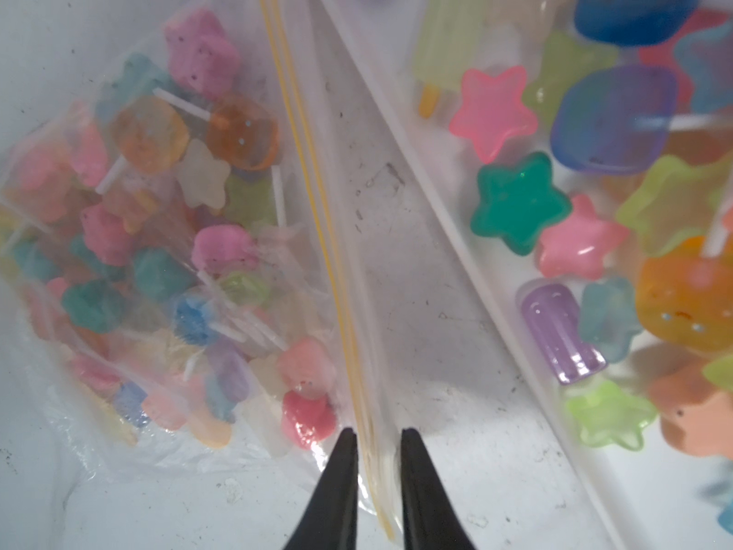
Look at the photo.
farther of the spot at 146,151 and the spot at 448,161 ... spot at 146,151
distance camera to the spot at 489,373 (millimetres) ... 104
depth reading for the spot at 677,282 (millimetres) ... 66
camera depth of the spot at 197,189 (millimetres) ... 113
the spot at 700,391 depth from viewpoint (millimetres) ... 70
the spot at 448,161 distance from the spot at 146,151 (millimetres) ... 106
